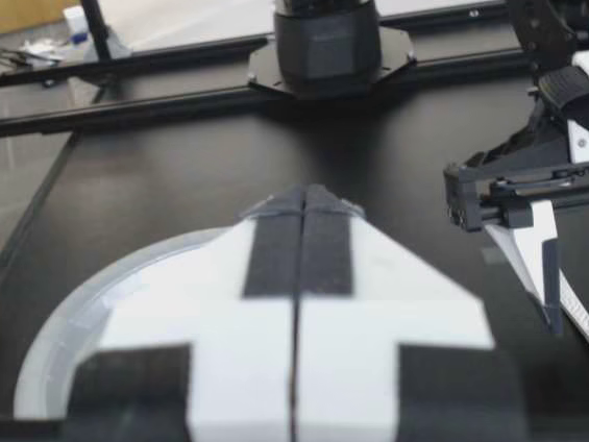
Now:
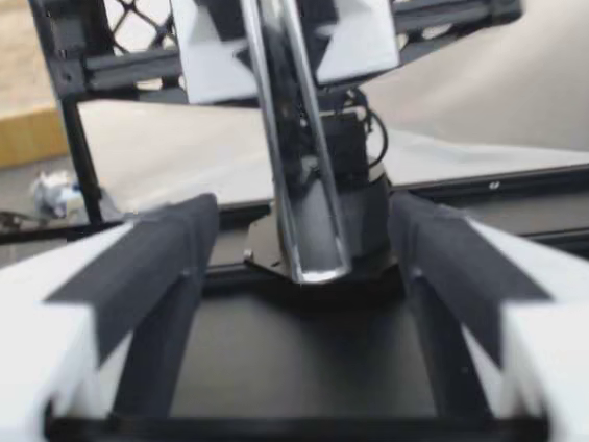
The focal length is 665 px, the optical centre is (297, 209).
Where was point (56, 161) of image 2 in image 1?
[37, 29]
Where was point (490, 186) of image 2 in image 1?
[470, 14]
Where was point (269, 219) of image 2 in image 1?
[268, 48]
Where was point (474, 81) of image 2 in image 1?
out of view
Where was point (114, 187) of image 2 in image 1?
[117, 28]
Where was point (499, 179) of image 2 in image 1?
[479, 8]
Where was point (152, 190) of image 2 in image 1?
[153, 31]
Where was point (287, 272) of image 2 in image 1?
[287, 89]
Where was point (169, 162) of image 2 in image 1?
[167, 3]
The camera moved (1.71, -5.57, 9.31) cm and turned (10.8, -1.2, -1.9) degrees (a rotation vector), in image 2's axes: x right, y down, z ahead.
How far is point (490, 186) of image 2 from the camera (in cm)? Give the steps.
Same point in image 1: (470, 14)
Lens distortion: small
Corrected for the turn = (470, 14) rotated by (-10.8, 1.2, 1.9) degrees = (483, 150)
Shift in y = 150 - 186 = -36 px
Pixels from centre = 150 - 209 = -59 px
Depth = (focal length * move down - pixels from centre * move ahead) / shift = (665 * (-5.57) - (-59) * 9.31) / (-36) = (-3704.05 - (-549.29)) / (-36) = -3154.76 / (-36) = 87.6 cm
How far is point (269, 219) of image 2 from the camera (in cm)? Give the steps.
Same point in image 1: (268, 48)
Lens distortion: small
Corrected for the turn = (268, 48) rotated by (-10.8, 1.2, 1.9) degrees = (286, 176)
Shift in y = 176 - 219 = -43 px
Pixels from centre = 176 - 209 = -33 px
Depth = (focal length * move down - pixels from centre * move ahead) / shift = (665 * (-5.57) - (-33) * 9.31) / (-43) = (-3704.05 - (-307.23)) / (-43) = -3396.82 / (-43) = 79.0 cm
